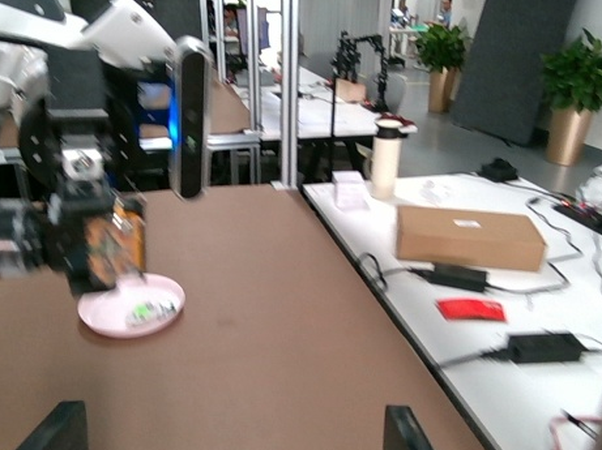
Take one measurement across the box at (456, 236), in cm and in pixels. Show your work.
Real size ~ 29.7 cm
Endpoints: (396, 232), (545, 244)
Size in pixels = sqrt((545 - 396)**2 + (244 - 232)**2) = 149 px
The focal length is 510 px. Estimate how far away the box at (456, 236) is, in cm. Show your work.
Distance = focal length * real size / size in pixels = 510 * 29.7 / 149 = 101.7 cm
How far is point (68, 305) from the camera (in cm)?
92.5
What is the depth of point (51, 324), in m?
0.874
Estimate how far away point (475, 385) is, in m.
0.745
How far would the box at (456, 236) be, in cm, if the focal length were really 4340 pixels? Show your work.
Distance = focal length * real size / size in pixels = 4340 * 29.7 / 149 = 865.1 cm
